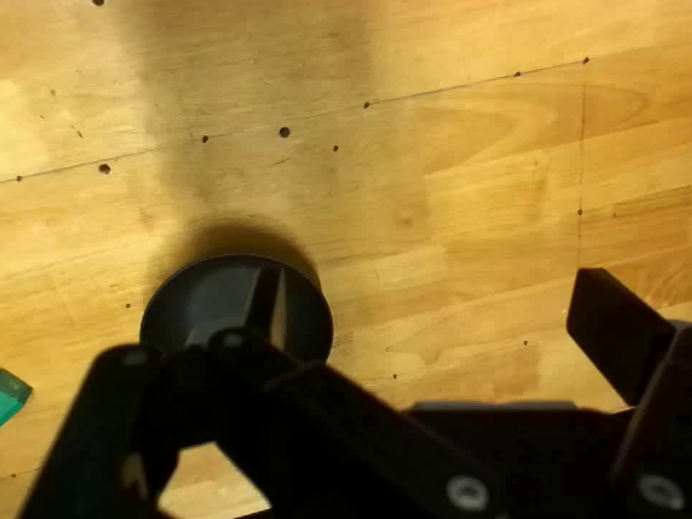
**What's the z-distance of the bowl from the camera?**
About 50.6 cm.

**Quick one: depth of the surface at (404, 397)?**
60.1 cm.

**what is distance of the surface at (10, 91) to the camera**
42.1 cm, roughly.

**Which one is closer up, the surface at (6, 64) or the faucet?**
I'd need a view that shows the faucet, and this one doesn't.

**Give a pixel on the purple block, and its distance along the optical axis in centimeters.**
I don't see any purple block in this image.

